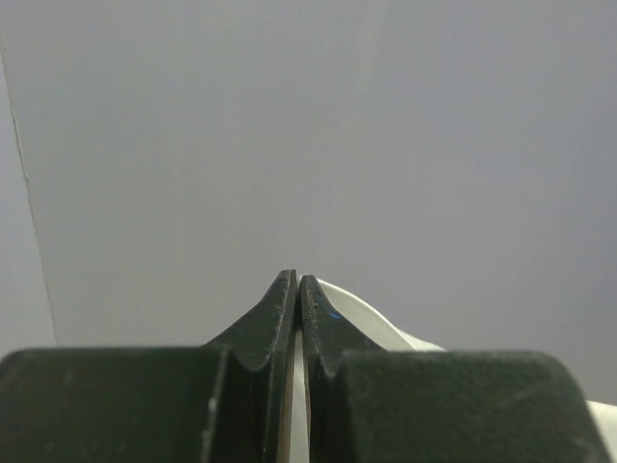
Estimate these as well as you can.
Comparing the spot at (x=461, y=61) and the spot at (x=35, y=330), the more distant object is the spot at (x=35, y=330).
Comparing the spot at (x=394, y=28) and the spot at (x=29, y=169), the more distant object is the spot at (x=29, y=169).
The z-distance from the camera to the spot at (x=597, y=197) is 16.3 inches.
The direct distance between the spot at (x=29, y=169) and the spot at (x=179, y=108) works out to 8.4 inches.
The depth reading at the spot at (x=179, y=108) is 16.6 inches.
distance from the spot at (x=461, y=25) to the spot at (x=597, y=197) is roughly 9.2 inches
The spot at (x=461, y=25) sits 14.5 inches from the camera.
